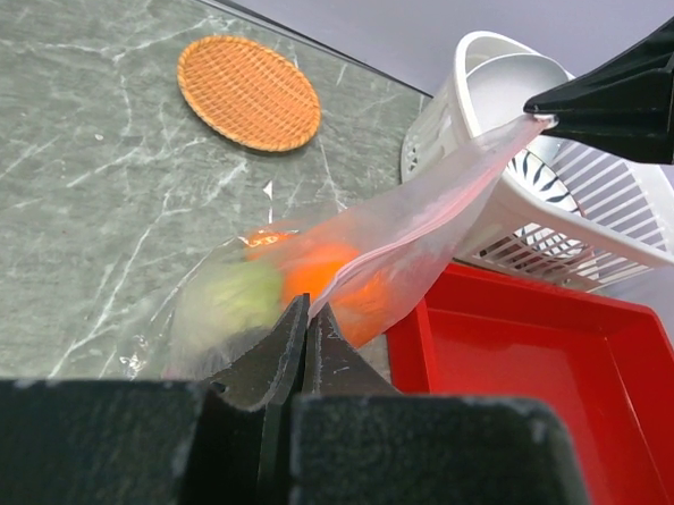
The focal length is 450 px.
<question>Tell me by how much pixel column 544, row 325 is farther from the camera than pixel column 559, row 446. Give it in centimetres. A rough figure will do.</question>
<answer>57 cm</answer>
<question>In this picture, how far from the camera is pixel column 607, row 426, in centimetres? A rough figure will do.</question>
<answer>58 cm</answer>
<question>Compute the depth of pixel column 352, row 488 in camera coordinates. Give it in centimetres. A rough figure will do.</question>
<answer>3 cm</answer>
<question>What's the distance to pixel column 445, row 347 from the camera position, in centimetres? A rough figure will do.</question>
<answer>51 cm</answer>
<question>How much distance lies between pixel column 445, row 347 and pixel column 352, row 488, point to point, in centimetres? A rough figure will do.</question>
<answer>50 cm</answer>
